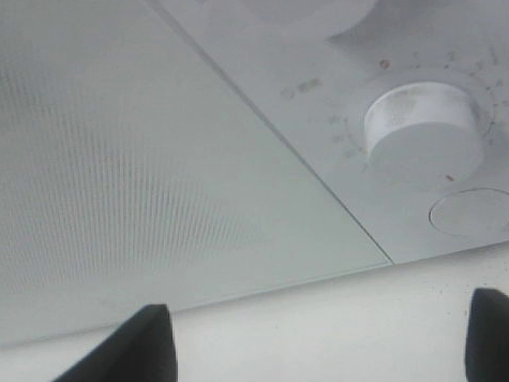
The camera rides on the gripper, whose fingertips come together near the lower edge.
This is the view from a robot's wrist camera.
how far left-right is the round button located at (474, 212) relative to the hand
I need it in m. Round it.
That's 0.06 m to the right.
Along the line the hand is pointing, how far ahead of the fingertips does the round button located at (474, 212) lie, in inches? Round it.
4 in or so.
